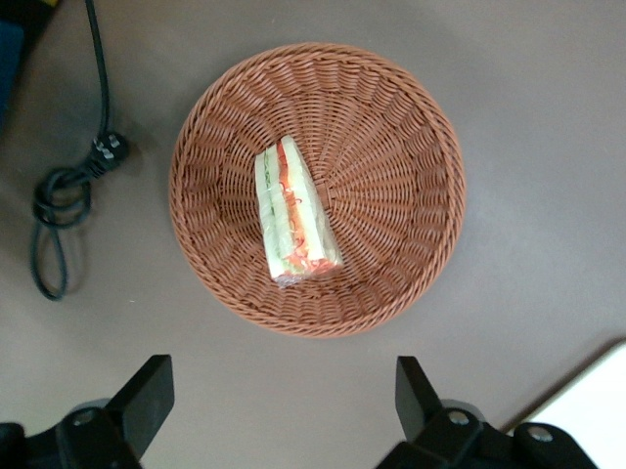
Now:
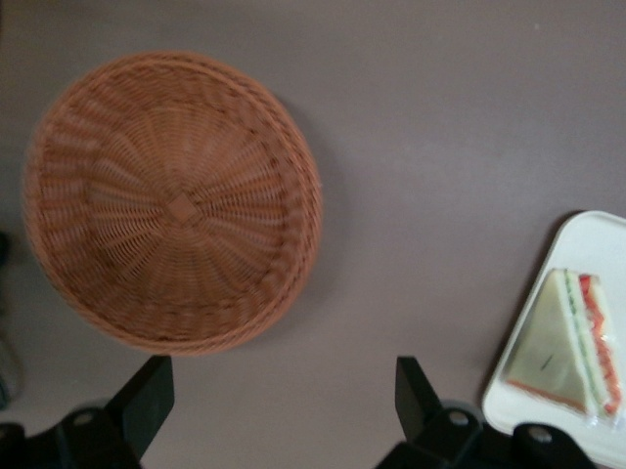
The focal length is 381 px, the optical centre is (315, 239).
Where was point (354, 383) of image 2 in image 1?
[384, 400]
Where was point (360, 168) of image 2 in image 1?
[481, 227]
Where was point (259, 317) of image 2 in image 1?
[349, 322]
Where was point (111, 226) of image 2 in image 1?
[239, 181]
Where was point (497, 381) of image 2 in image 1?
hidden
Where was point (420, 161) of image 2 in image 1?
[533, 244]
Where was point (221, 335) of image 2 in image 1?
[306, 324]
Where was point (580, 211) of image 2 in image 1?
out of view
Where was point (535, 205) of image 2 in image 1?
[605, 319]
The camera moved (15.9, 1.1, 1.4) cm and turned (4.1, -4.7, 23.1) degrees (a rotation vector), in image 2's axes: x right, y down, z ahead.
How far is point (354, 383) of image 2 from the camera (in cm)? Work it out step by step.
In image 1: (384, 400)
Lens distortion: small
With the camera's turn undone = (384, 400) rotated by (-4.1, 4.7, -23.1) degrees = (486, 388)
Parallax in x = 486 - 354 = 132 px
Pixels from centre = 486 - 315 = 171 px
Depth = (focal length · move right - pixels from centre · move ahead) / parallax = (381 · 15.9 - 171 · 1.4) / 132 = (6057.9 - 239.4) / 132 = 5818.5 / 132 = 44.1 cm
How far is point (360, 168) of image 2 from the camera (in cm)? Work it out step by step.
In image 1: (481, 227)
Lens distortion: small
With the camera's turn undone = (481, 227) rotated by (-4.1, 4.7, -23.1) degrees = (504, 181)
Parallax in x = 504 - 360 = 144 px
Pixels from centre = 504 - 315 = 189 px
Depth = (focal length · move right - pixels from centre · move ahead) / parallax = (381 · 15.9 - 189 · 1.4) / 144 = (6057.9 - 264.6) / 144 = 5793.3 / 144 = 40.2 cm
